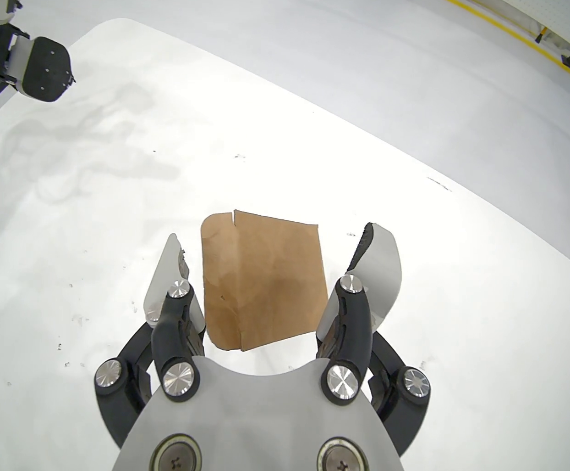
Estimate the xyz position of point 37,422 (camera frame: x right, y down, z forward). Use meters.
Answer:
(-0.258, 0.197, 0.188)

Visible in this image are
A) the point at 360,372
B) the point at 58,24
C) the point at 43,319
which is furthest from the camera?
the point at 58,24

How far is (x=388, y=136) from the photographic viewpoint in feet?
3.817

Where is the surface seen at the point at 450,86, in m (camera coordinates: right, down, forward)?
(1.005, -0.902, 1.306)

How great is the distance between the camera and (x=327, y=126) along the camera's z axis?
1.031 feet

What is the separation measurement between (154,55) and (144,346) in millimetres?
444

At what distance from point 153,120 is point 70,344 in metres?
0.293

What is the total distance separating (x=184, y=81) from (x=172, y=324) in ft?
1.236

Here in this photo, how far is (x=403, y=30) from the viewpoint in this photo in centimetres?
139.8

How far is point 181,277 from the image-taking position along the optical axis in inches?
3.67

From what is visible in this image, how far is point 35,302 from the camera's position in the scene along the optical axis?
0.712 ft

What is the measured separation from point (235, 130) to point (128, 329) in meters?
0.276

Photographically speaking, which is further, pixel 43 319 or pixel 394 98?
pixel 394 98

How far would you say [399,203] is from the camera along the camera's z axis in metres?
0.293

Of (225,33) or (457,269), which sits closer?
(457,269)

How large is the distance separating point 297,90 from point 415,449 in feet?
4.518

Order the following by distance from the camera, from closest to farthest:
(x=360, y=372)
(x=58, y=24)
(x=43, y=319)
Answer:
1. (x=360, y=372)
2. (x=43, y=319)
3. (x=58, y=24)

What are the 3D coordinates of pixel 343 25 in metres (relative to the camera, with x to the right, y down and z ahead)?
(0.378, -1.349, 1.345)

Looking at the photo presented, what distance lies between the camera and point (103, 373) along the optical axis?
6.6 centimetres

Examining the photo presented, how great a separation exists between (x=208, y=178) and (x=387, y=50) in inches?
65.78

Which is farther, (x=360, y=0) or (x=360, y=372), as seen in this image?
(x=360, y=0)

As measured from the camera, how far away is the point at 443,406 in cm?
23.6

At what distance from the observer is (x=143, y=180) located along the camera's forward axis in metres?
0.267
